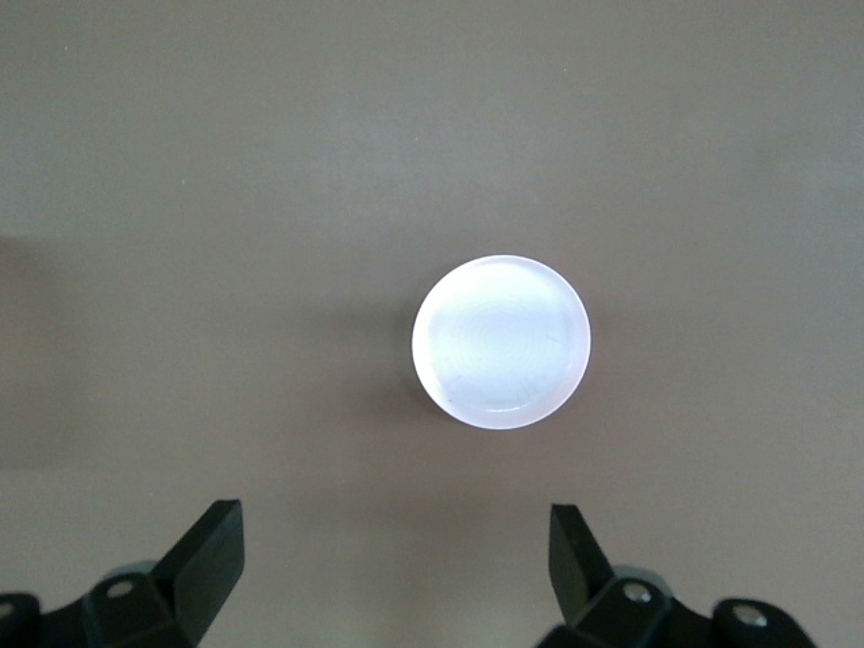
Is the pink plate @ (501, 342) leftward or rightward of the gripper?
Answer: Right.
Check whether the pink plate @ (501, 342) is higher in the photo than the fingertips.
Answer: Yes.
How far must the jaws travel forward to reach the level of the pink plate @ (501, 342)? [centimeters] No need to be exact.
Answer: 40 cm.
